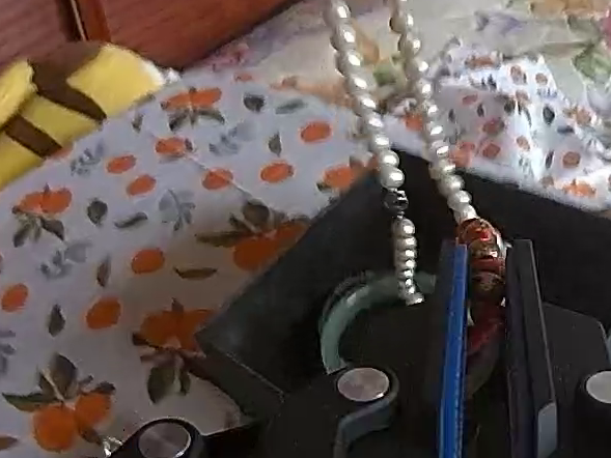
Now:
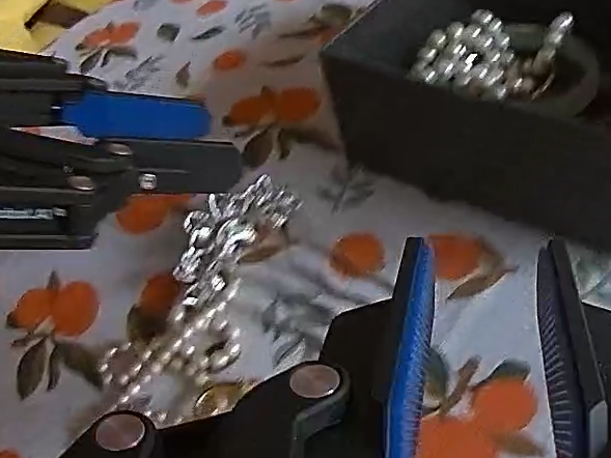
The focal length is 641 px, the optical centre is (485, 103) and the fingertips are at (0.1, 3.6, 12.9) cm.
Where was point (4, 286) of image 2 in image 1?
out of view
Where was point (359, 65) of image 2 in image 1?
[232, 360]
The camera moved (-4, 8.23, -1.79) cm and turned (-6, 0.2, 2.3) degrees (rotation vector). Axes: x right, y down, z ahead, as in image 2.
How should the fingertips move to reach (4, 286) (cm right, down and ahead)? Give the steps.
Match in image 1: out of view, so can't triangulate
Depth: about 20.7 cm
Right of the camera: about -20.5 cm
Down from the camera: about 7.8 cm
Offset = (right, down, depth) - fingertips = (-20.5, 7.8, 20.7) - (0.1, 3.6, 12.9) = (-20.6, 4.2, 7.8) cm
Would the fingertips close on that exact spot? no
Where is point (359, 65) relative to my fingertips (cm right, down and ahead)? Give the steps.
Match in image 1: (232, 360)
Lens distortion: too large to triangulate
Depth: about 21.6 cm
Right of the camera = (x - centre x) * depth / focal length = (359 - 485) * 21.6 / 641 = -4.2 cm
Down from the camera = (y - centre y) * depth / focal length = (65 - 103) * 21.6 / 641 = -1.3 cm
Offset = (right, down, depth) - fingertips = (-4.2, -1.3, 21.6) - (0.1, 3.6, 12.9) = (-4.3, -4.9, 8.7) cm
Would the fingertips close on that exact spot? no
